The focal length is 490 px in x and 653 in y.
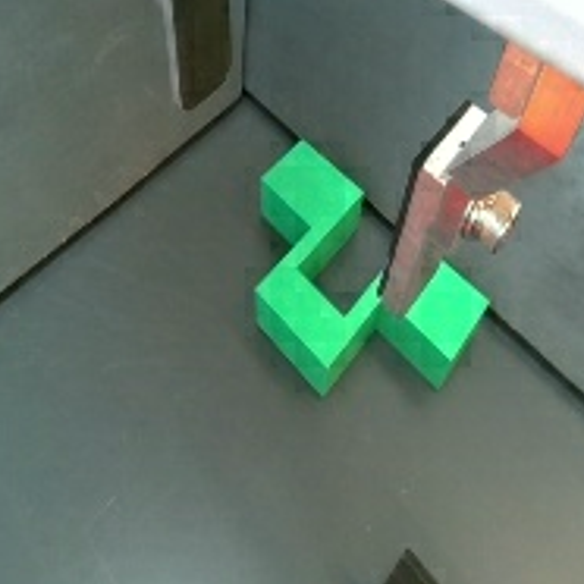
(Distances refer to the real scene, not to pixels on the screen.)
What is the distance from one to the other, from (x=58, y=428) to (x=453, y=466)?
0.24 meters

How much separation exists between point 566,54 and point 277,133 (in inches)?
14.39

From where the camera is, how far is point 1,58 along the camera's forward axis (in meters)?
0.32

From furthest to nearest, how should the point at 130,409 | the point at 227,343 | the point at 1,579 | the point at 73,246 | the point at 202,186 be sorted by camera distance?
the point at 202,186 > the point at 73,246 > the point at 227,343 > the point at 130,409 > the point at 1,579

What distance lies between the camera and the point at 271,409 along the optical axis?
1.020 feet

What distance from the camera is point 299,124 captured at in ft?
1.34

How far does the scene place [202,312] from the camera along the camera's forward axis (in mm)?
339

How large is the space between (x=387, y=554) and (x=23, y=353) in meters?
0.25

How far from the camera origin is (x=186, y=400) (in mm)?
310

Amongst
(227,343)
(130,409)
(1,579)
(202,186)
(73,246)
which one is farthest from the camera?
(202,186)

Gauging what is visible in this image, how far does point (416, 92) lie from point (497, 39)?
0.06 metres

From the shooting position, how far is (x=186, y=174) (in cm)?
39.5

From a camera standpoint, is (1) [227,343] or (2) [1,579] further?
(1) [227,343]

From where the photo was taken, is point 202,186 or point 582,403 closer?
point 582,403

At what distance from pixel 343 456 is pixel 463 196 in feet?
0.69

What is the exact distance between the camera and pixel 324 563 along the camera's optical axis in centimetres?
27.4

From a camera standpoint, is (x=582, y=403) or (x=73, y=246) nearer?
(x=582, y=403)

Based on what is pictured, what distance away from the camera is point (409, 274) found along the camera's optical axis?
13.1cm

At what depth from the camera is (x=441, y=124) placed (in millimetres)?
354

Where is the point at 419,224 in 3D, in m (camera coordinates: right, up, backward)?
(0.030, 0.012, -0.120)

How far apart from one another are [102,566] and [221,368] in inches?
4.34

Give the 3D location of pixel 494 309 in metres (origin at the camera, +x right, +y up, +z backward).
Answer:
(0.136, -0.009, -0.341)

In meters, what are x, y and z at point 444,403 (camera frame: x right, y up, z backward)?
(0.096, -0.053, -0.319)
